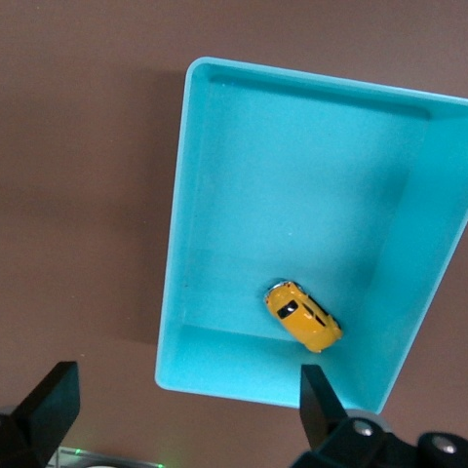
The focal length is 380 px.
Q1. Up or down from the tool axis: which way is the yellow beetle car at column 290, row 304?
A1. Shift down.

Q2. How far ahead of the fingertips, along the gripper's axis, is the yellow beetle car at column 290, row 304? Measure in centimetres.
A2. 25.4 centimetres.

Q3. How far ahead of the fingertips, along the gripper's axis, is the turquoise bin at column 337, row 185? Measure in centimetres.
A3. 24.7 centimetres.

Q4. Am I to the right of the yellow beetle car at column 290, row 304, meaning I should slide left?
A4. No

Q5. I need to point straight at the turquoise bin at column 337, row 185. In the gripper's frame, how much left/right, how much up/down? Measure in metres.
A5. Shift 0.141 metres right and 0.085 metres up.

